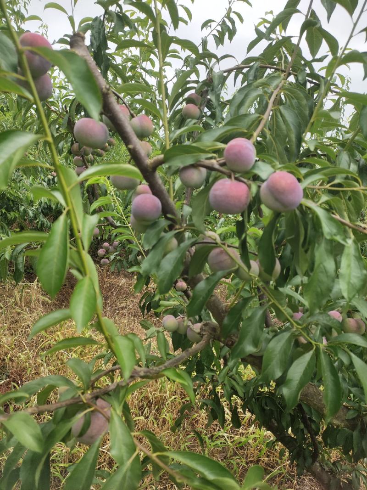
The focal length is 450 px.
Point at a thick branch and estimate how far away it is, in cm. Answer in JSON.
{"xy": [124, 129], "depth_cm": 57.2}
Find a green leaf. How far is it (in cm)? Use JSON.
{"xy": [54, 257], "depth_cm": 44.0}
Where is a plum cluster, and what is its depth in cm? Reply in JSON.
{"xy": [36, 65], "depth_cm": 46.9}
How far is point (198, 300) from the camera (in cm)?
61.9
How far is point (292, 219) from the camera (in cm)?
52.7
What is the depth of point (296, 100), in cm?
70.7
